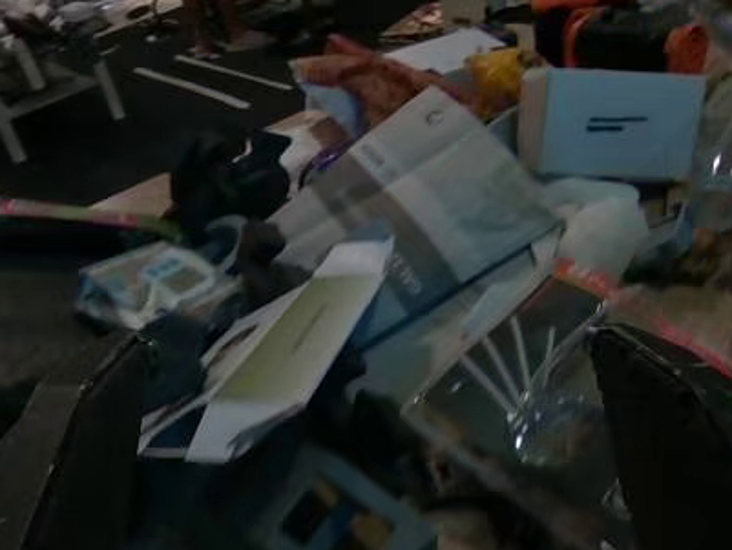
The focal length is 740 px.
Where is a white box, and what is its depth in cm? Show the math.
Position in the image: (590, 121)
Edges: (519, 119), (695, 129)
Apparent size = sqrt((695 - 519)**2 + (129 - 119)**2) = 176 px
True size ~ 11.4 cm
Depth = focal length * true size / apparent size = 740 * 11.4 / 176 = 47.9 cm
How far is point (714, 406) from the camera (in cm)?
8.1
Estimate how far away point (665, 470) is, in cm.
8.8
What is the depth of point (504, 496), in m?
0.311
